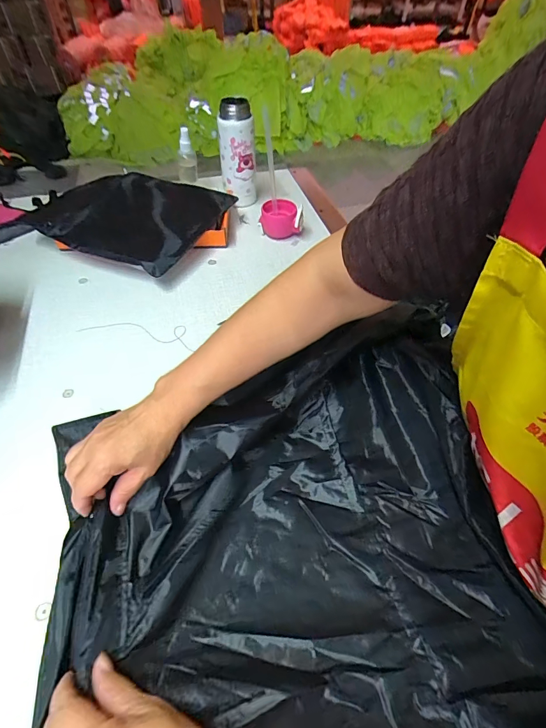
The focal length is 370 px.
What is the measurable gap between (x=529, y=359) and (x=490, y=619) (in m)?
0.252

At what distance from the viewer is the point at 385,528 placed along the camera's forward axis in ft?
1.211

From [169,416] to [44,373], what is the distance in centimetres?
26.6

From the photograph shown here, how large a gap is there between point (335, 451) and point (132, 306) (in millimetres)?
385

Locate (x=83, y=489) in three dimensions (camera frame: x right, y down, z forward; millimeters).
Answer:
(-168, 111, 327)

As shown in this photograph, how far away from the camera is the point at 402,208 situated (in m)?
0.271

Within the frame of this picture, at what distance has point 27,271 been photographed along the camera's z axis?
0.646 m

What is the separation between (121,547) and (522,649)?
355 mm

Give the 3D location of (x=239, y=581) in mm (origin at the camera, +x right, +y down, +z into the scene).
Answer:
(-31, 200, 342)

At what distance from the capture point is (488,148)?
0.216 meters

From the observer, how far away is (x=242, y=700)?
0.914 feet

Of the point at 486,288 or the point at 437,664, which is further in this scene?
the point at 437,664

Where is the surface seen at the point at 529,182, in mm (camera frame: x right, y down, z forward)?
(138, -98, 200)

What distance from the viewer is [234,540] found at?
363mm

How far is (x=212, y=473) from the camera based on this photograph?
369mm

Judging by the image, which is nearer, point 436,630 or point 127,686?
point 127,686

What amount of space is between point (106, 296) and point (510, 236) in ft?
1.869

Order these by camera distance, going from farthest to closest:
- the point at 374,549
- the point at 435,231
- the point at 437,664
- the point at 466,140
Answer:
1. the point at 374,549
2. the point at 437,664
3. the point at 435,231
4. the point at 466,140

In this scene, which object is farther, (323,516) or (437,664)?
(323,516)

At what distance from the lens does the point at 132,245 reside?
741 mm

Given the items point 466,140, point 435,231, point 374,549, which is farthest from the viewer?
point 374,549

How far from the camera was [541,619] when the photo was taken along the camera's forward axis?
0.319m

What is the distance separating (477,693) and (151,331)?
1.720ft
